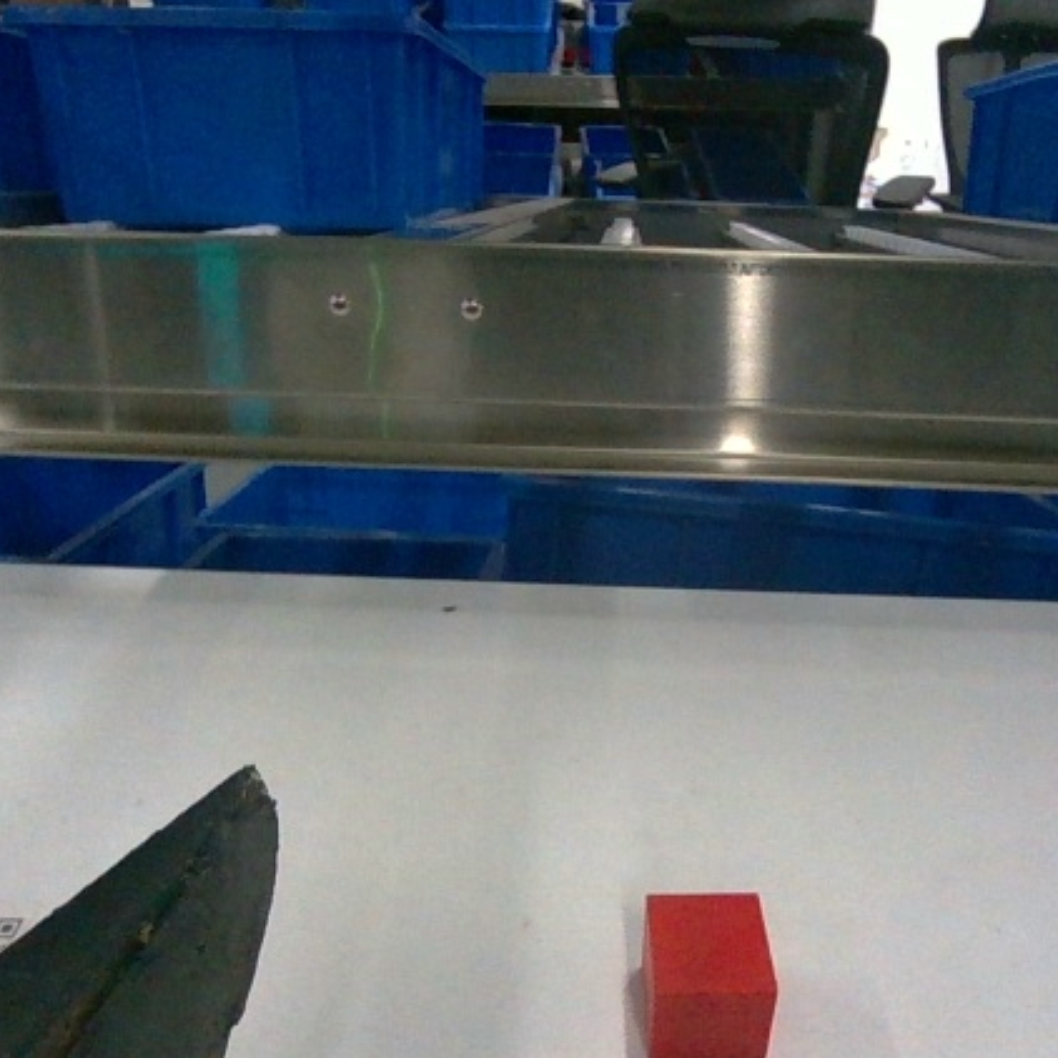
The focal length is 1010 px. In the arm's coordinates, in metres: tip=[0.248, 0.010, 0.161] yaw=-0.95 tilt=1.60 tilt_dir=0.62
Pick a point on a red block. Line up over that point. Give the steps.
Red block: pixel (710, 966)
Spot straight below the gripper: below the image
Error right in the image: about 0.022 m
Error up in the image: about 0.121 m
Image right, in the arm's axes = (cos(yaw), sin(yaw)) = (cos(-0.95), sin(-0.95)) = (0.582, -0.813)
Image up, in the arm's axes = (-sin(yaw), cos(yaw)) = (0.813, 0.582)
Move = error right * image right + error up * image up = 0.022 * (0.582, -0.813) + 0.121 * (0.813, 0.582) = (0.111, 0.053) m
Target = tip + move = (0.248, 0.010) + (0.111, 0.053) = (0.359, 0.063) m
Length of the move = sqrt(0.111^2 + 0.053^2) = 0.123 m
Already lined up (within 0.02 m)? 0.123 >= 0.02, so no
